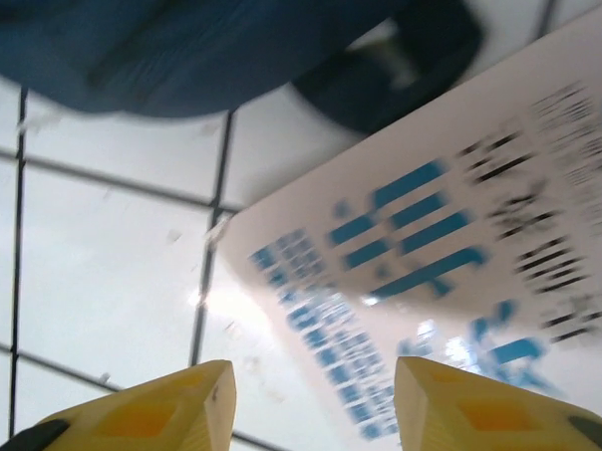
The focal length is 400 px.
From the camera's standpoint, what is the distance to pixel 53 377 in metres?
0.195

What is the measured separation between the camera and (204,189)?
158 millimetres

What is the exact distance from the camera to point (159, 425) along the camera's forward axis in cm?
6.9

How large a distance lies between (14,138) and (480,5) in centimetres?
19.7

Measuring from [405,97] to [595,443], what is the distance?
0.106 meters

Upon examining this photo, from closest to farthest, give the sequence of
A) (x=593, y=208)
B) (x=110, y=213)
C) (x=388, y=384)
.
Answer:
1. (x=593, y=208)
2. (x=388, y=384)
3. (x=110, y=213)

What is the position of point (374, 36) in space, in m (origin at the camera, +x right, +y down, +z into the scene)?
(0.024, -0.063, 0.131)

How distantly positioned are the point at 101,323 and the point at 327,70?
14.9cm

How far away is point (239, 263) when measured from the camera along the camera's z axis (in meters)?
0.153

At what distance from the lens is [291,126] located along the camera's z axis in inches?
5.72

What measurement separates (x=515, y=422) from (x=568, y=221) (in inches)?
2.96

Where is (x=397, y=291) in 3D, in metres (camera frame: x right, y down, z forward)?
(0.033, 0.023, 0.134)

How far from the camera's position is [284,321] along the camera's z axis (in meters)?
0.150

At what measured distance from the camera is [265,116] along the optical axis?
0.482 ft

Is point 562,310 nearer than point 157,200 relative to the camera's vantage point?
Yes

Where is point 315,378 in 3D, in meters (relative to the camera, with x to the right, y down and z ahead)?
(0.006, 0.060, 0.152)

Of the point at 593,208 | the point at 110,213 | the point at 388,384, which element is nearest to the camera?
the point at 593,208

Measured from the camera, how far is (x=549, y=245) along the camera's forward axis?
0.119 meters

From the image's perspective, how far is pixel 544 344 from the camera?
0.124m

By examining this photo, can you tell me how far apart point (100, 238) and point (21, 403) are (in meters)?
0.108

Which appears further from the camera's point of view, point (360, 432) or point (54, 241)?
point (54, 241)

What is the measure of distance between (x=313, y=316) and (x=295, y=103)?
0.078 m

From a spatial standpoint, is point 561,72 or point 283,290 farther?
point 283,290
